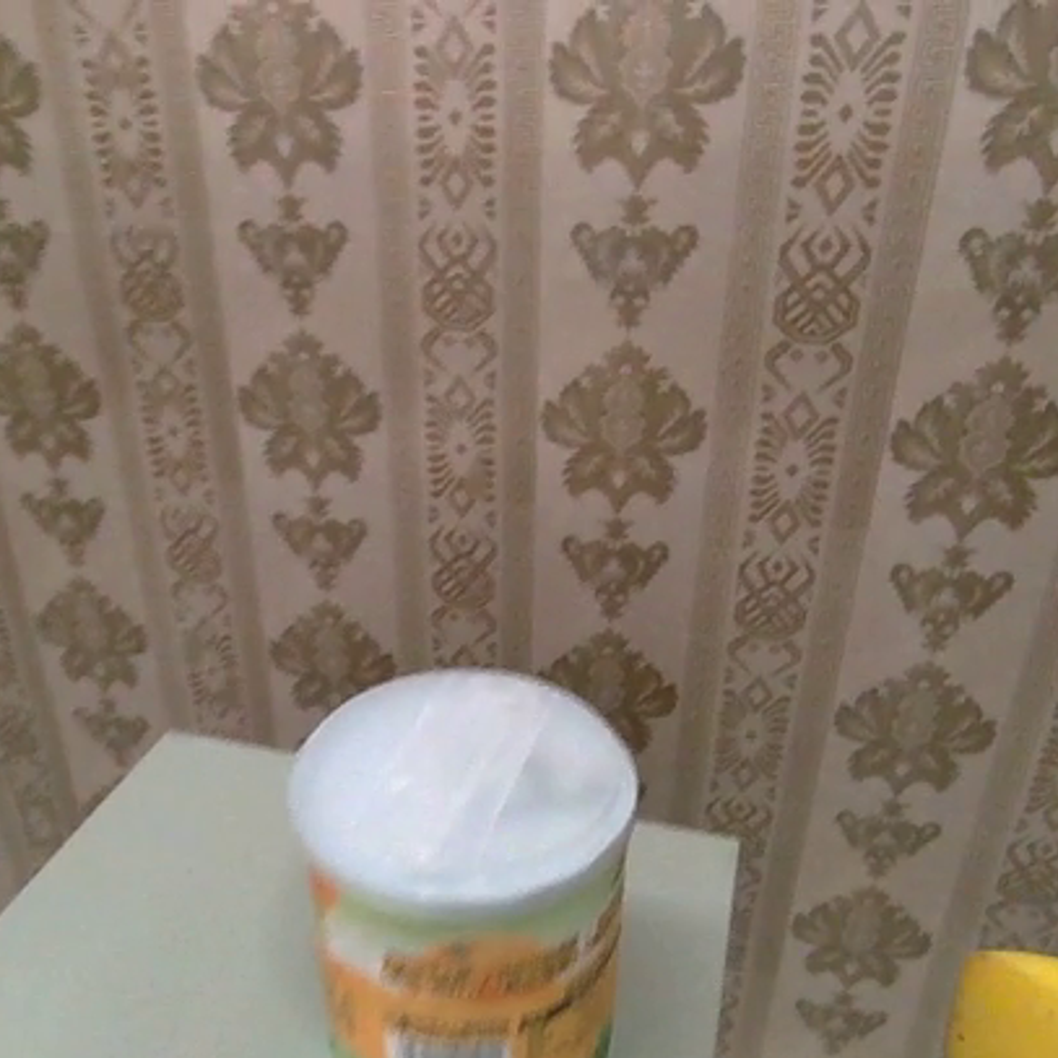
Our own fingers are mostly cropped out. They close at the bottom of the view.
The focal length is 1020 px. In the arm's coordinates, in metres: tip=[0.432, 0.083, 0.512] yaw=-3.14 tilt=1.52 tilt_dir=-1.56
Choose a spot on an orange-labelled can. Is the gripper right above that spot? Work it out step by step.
Orange-labelled can: pixel (464, 898)
Going straight down, the gripper lands: below the image
Error right in the image ≈ 0.003 m
Error up in the image ≈ 0.080 m
Image right, in the arm's axes = (cos(yaw), sin(yaw)) = (cos(-3.14), sin(-3.14)) = (-1.000, -0.002)
Image up, in the arm's axes = (-sin(yaw), cos(yaw)) = (0.002, -1.000)
Move = error right × image right + error up × image up = 0.003 × (-1.000, -0.002) + 0.080 × (0.002, -1.000) = (-0.003, -0.080) m
New position = tip + move = (0.432, 0.083) + (-0.003, -0.080) = (0.429, 0.003) m
Length of the move = √((-0.003)² + (-0.080)²) = 0.080 m
Lined up (within 0.02 m)? 0.080 ≥ 0.02, so no
